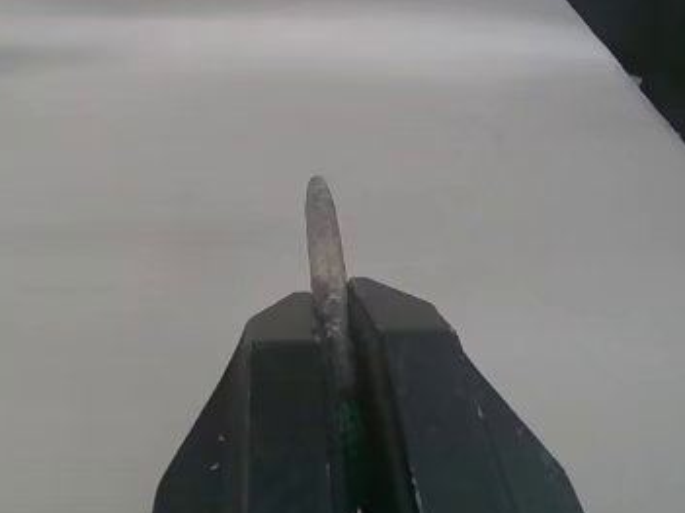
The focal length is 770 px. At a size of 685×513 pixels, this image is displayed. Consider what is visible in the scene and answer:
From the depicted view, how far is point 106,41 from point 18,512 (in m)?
0.16

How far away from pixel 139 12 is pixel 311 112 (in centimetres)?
8.1

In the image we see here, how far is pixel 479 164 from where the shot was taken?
0.20 metres

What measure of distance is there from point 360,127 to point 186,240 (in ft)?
0.22

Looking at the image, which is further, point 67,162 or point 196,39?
point 196,39

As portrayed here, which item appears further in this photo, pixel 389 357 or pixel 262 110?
pixel 262 110

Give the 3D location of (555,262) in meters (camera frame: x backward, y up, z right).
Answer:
(-0.174, -0.001, 0.046)

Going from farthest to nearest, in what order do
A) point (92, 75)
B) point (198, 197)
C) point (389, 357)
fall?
point (92, 75) > point (198, 197) > point (389, 357)

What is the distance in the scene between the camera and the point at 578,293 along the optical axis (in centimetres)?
16.7

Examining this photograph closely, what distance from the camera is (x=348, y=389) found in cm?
8.4

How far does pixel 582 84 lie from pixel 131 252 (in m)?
0.15

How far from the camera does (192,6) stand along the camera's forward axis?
10.11 inches

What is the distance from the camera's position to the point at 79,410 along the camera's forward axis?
0.417 ft

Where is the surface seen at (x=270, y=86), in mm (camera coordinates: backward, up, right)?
(-220, 49, -21)

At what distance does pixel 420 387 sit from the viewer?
0.07 metres

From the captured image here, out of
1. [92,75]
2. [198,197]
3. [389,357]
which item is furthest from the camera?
[92,75]

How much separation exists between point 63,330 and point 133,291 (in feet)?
0.05

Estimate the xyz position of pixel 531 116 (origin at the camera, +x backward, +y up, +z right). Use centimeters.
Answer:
(-22.3, 4.0, 5.3)

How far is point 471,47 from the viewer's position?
0.25 m

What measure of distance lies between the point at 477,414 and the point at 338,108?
6.06 inches

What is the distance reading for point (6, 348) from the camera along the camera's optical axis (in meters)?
0.14

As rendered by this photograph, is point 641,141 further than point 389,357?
Yes

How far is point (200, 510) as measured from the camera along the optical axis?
0.210 feet
